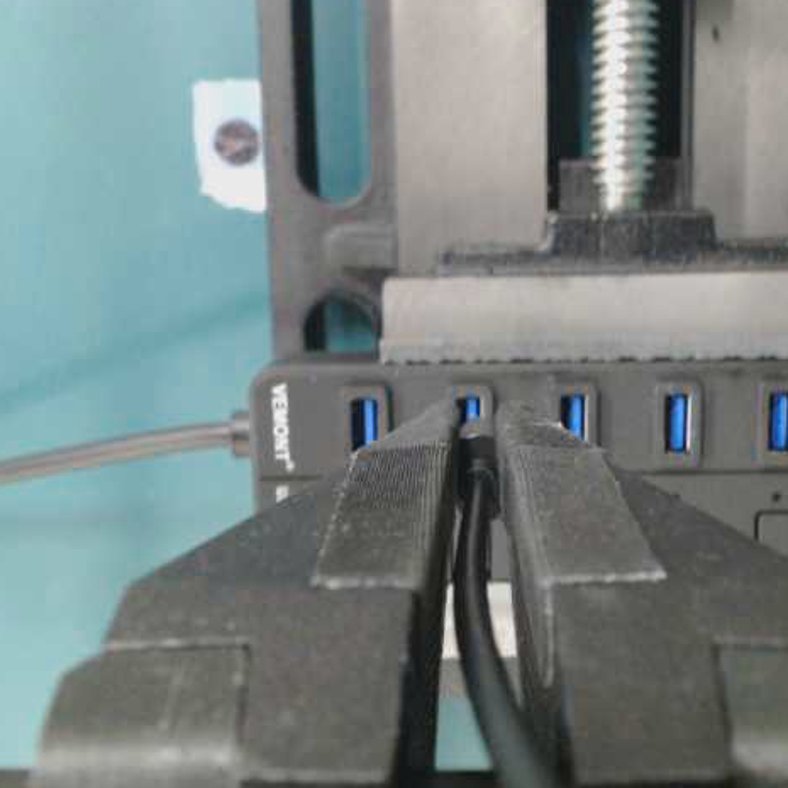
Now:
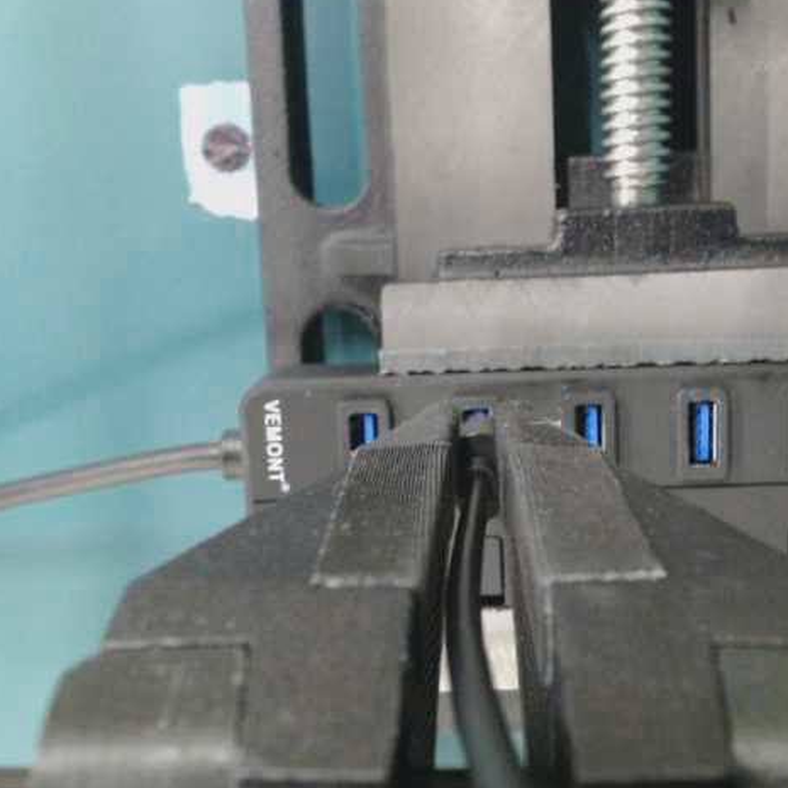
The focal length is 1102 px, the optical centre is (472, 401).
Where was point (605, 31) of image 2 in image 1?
[597, 46]
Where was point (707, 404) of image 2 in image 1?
[682, 397]
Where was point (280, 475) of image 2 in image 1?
[286, 454]
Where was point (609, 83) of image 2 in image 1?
[599, 95]
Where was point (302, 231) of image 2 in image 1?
[308, 224]
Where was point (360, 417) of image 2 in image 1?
[360, 403]
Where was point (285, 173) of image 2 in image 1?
[293, 169]
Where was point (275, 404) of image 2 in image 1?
[282, 388]
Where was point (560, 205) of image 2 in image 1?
[551, 207]
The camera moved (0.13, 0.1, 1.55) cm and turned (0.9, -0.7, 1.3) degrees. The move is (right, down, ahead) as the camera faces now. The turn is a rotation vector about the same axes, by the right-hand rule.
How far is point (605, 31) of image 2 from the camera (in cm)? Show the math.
Same point in image 1: (597, 46)
Lens distortion: small
Corrected for the turn = (597, 46) rotated by (-0.9, 0.7, -1.3) degrees = (602, 62)
Disparity in y = 62 - 31 = 31 px
Pixels from centre = 62 - 401 = -339 px
Depth = (focal length * move down - pixels from centre * move ahead) / disparity = (1102 * 0.1 - (-339) * 1.55) / 31 = (110.2 - (-525.45)) / 31 = 635.65 / 31 = 20.5 cm
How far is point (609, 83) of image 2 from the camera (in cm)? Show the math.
Same point in image 1: (599, 95)
Lens distortion: small
Corrected for the turn = (599, 95) rotated by (-0.9, 0.7, -1.3) degrees = (605, 110)
Disparity in y = 110 - 83 = 27 px
Pixels from centre = 110 - 401 = -291 px
Depth = (focal length * move down - pixels from centre * move ahead) / disparity = (1102 * 0.1 - (-291) * 1.55) / 27 = (110.2 - (-451.05)) / 27 = 561.25 / 27 = 20.8 cm
